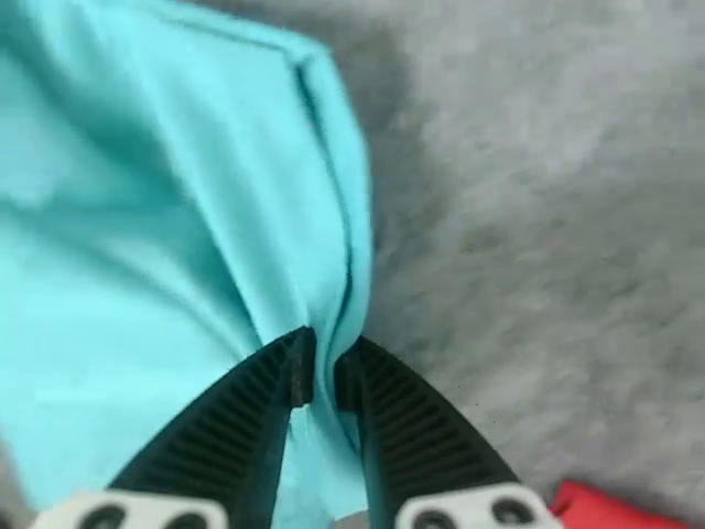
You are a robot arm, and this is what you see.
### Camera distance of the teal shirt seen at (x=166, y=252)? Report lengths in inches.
I'd say 5.4 in.

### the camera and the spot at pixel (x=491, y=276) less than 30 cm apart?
Yes.

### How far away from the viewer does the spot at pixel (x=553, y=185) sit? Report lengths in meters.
About 0.126 m.

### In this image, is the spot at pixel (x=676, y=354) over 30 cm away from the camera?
No.

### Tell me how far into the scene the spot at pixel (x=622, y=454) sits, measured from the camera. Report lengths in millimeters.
The depth is 171 mm.

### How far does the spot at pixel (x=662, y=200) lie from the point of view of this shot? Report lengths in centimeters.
Close to 12.6 cm.

